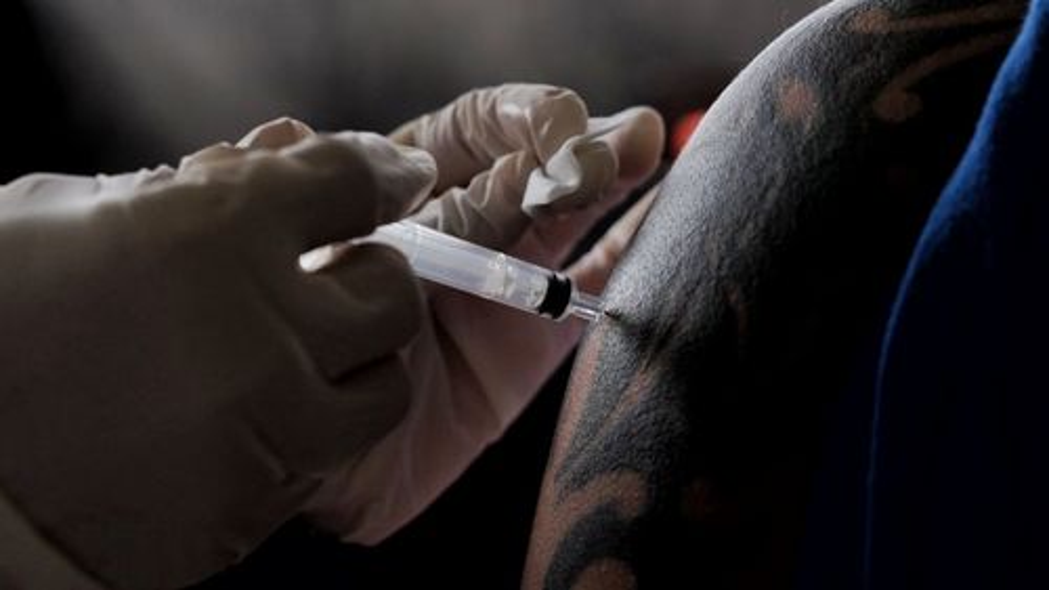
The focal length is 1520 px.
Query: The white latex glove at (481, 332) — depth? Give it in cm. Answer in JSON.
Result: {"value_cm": 37.1}
